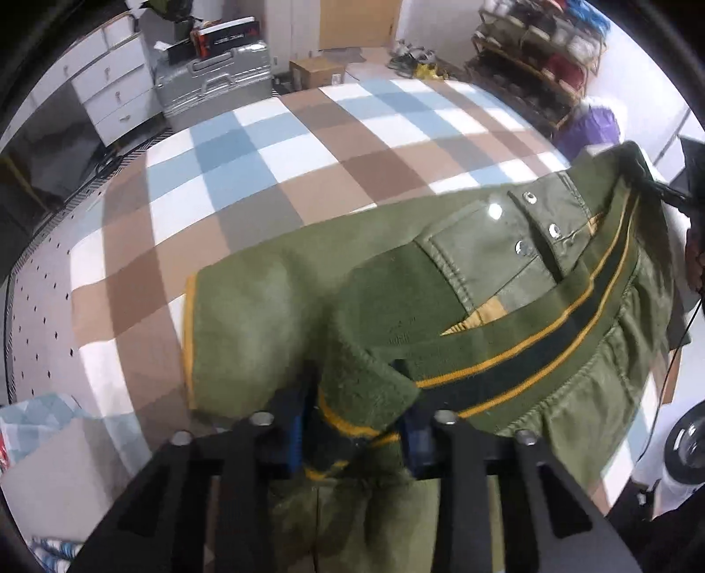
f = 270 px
the green jacket at (309,281) or the checked blanket at (282,145) in front ... The green jacket
pixel (178,386) range from camera ... 6 inches
front-most of pixel (340,116), pixel (521,281) ... Pixel (521,281)
depth to pixel (280,117) ... 10 inches
pixel (375,121) or pixel (381,280) in front ... Pixel (381,280)
